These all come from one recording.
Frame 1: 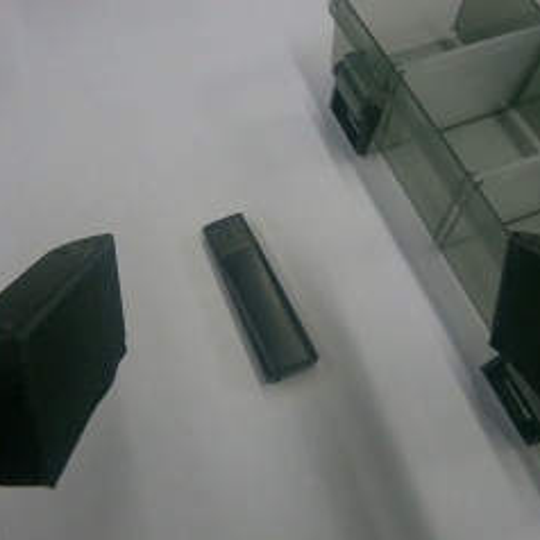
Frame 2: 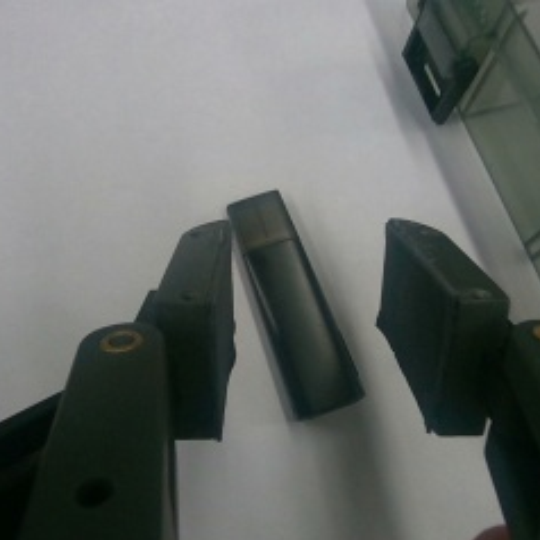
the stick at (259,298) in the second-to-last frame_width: 1.7 centimetres.
